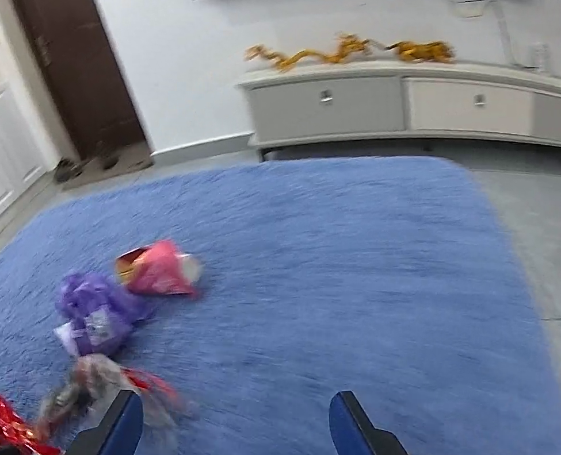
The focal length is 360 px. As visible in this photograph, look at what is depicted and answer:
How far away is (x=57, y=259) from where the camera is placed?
0.318m

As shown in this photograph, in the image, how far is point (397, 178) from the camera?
31.1 cm

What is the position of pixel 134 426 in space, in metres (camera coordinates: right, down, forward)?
(-0.043, 0.058, 0.086)

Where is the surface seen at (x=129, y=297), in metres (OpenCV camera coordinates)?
(-0.095, 0.042, 0.207)

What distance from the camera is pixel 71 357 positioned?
0.198 m

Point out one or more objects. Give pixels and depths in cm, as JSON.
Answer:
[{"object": "brown door", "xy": [57, 39], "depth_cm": 192.3}, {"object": "red wrapper", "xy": [3, 421], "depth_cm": 13.7}]

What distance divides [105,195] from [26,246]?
12.4 cm

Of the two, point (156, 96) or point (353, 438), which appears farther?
point (156, 96)

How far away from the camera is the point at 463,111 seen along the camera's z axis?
1263 millimetres

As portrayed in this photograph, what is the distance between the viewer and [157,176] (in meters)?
1.744

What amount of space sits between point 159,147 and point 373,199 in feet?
5.606

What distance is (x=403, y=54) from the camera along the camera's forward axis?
1.302m

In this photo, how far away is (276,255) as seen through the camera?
24.8 cm

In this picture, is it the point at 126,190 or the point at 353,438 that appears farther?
the point at 126,190

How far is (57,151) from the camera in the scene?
2.273 m

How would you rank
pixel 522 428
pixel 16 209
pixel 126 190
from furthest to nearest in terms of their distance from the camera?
pixel 16 209, pixel 126 190, pixel 522 428

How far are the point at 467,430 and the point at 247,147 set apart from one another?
169.5 cm

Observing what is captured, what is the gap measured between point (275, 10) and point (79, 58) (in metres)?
1.531
